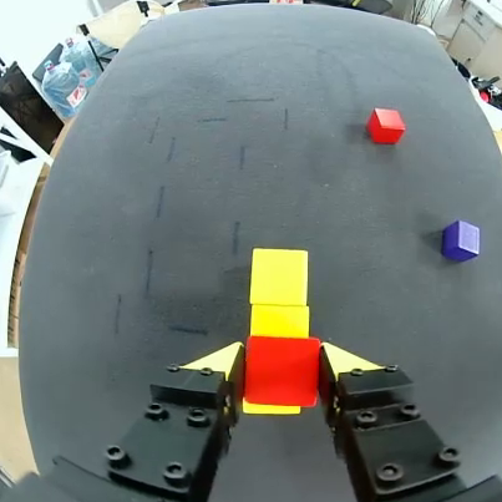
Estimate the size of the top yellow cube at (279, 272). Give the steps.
Physical span ≈ 3.0 cm
Edges: (278, 304), (280, 249)
Apparent span = √((280 - 278)² + (304 - 249)²) = 55 px
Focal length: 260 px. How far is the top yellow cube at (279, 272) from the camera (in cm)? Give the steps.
Distance from the camera = focal length · physical span / apparent span = 260 · 3.0 / 55 = 14.2 cm
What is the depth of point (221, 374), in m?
0.082
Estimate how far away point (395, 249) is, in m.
0.239
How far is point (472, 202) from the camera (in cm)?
25.8
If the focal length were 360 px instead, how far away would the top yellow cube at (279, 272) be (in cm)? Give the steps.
Distance from the camera = focal length · physical span / apparent span = 360 · 3.0 / 55 = 19.6 cm
